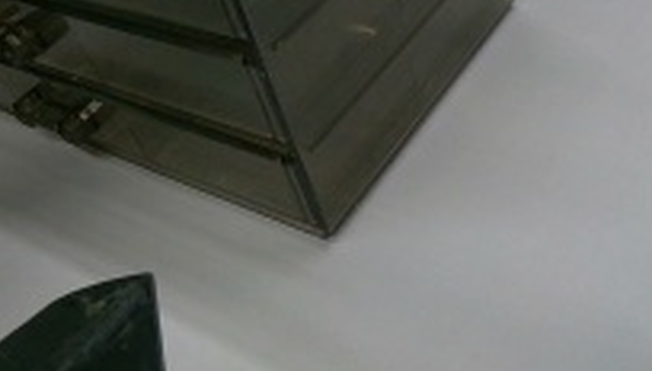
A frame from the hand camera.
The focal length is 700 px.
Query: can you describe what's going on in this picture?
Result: a smoky, see-through plastic unit with stacked tiers sits on a plain whitish surface, running off the top of the frame. a dark, pointed tip, probably part of the gripper, pokes in at the bottom left. the rest of the surface is empty and the picture is a bit blurry.
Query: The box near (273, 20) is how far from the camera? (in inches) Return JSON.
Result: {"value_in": 6.7}
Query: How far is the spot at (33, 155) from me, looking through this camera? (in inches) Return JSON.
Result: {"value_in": 11.3}
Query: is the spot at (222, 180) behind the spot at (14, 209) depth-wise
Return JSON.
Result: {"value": false}
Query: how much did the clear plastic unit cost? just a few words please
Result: can't tell from the photo
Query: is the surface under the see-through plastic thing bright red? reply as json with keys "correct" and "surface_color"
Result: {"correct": false, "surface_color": "pale grey or white"}
